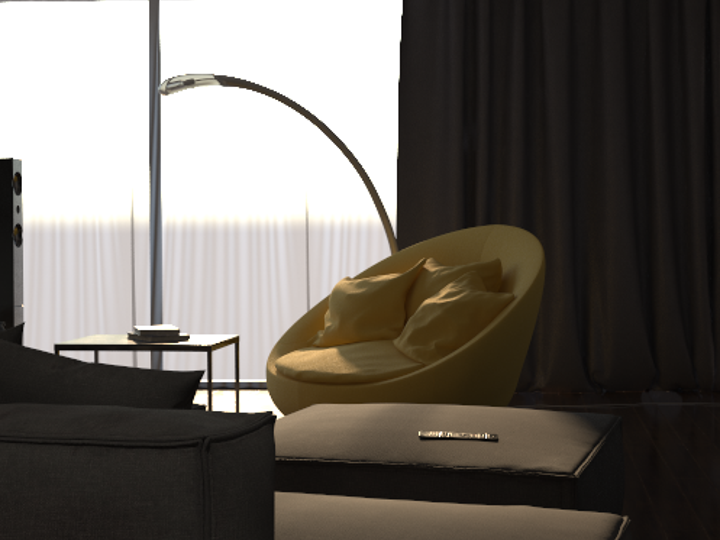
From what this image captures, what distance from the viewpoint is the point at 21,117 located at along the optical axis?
792 centimetres

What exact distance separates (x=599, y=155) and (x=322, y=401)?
2863mm

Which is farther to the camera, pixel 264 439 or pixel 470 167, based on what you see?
pixel 470 167

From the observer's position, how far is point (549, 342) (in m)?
7.59

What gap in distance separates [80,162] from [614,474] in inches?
201

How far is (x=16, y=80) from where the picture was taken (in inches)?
315

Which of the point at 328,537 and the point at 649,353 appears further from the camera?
the point at 649,353

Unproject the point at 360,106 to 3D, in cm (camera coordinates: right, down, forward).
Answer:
(0, -102, 792)

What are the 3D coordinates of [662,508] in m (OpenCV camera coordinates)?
(1.05, 0.83, 4.46)

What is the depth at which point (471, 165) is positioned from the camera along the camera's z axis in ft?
24.9

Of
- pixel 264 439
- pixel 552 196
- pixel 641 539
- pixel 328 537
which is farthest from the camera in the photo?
pixel 552 196

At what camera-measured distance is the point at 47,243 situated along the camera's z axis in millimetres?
7994

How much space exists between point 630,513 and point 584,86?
373 centimetres

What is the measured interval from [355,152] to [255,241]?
83 centimetres

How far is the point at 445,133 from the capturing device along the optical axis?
24.6ft

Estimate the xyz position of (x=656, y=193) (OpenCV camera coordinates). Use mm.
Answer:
(1736, -451, 7455)

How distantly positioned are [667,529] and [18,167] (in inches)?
109

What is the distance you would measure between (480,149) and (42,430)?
577cm

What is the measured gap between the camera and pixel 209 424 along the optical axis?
1890mm

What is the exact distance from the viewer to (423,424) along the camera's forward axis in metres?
3.52

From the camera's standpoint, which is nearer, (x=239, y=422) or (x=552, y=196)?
(x=239, y=422)

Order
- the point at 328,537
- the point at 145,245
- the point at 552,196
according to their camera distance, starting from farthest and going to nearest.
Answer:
the point at 145,245 > the point at 552,196 > the point at 328,537

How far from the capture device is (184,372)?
2216 mm
